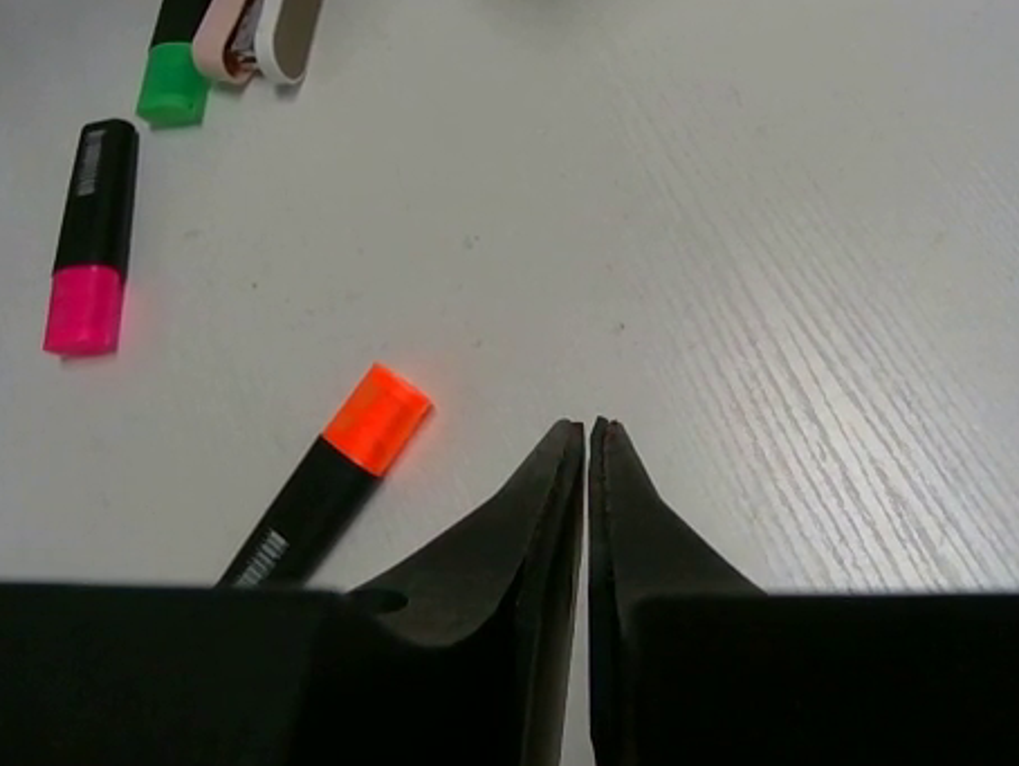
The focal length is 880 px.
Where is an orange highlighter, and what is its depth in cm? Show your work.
Position in the image: (346, 461)
Edges: (294, 470), (354, 513)
Size in the image = sqrt((354 - 294)**2 + (513 - 470)**2) = 74 px
True size ~ 2.6 cm
Distance from the camera = focal length * true size / size in the image = 880 * 2.6 / 74 = 30.9 cm
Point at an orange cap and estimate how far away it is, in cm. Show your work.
Position in the image: (387, 409)
Edges: (350, 457), (404, 382)
Size in the image = sqrt((404 - 350)**2 + (457 - 382)**2) = 92 px
True size ~ 3.2 cm
Distance from the camera = focal length * true size / size in the image = 880 * 3.2 / 92 = 30.6 cm
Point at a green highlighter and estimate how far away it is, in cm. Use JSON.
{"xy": [171, 90], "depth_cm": 37.2}
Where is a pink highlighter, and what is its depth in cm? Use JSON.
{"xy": [93, 252], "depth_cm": 35.2}
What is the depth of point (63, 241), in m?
0.356
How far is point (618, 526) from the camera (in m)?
0.099
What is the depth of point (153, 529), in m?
0.326
